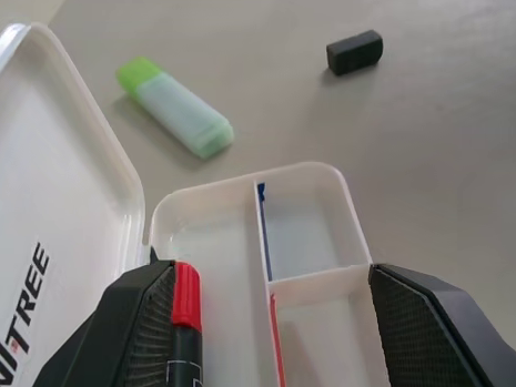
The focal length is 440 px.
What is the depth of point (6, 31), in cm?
13.8
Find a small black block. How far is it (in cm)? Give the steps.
Location: (351, 53)
Edges: (327, 62), (382, 44)
Apparent size = √((382 − 327)² + (62 − 44)²) = 58 px
Physical size ≈ 3.4 cm
Distance = focal length × physical size ÷ apparent size = 440 × 3.4 ÷ 58 = 25.8 cm
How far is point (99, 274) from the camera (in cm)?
16.1
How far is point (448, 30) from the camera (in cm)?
27.4
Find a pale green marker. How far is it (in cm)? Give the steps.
Location: (198, 125)
Edges: (161, 121), (189, 90)
Apparent size = √((189 − 161)² + (121 − 90)²) = 42 px
Physical size ≈ 2.5 cm
Distance = focal length × physical size ÷ apparent size = 440 × 2.5 ÷ 42 = 26.2 cm
